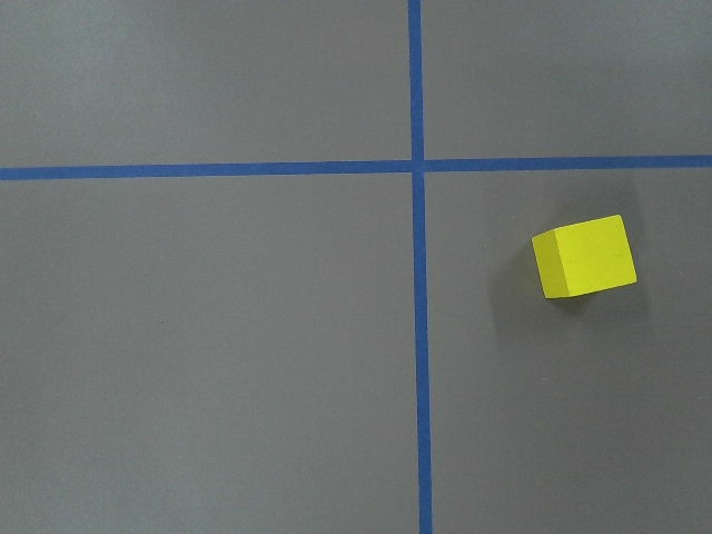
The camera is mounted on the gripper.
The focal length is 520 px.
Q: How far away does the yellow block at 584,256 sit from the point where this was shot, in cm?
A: 36.5 cm
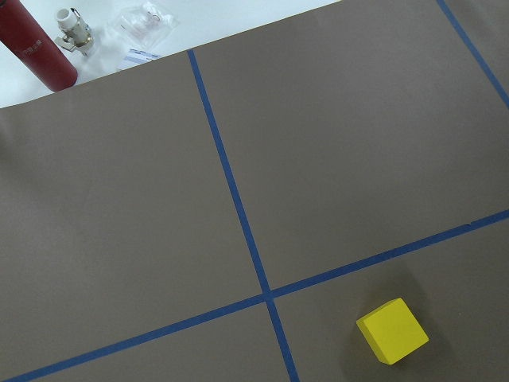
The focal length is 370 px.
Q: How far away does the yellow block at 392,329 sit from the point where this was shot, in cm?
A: 39.0 cm
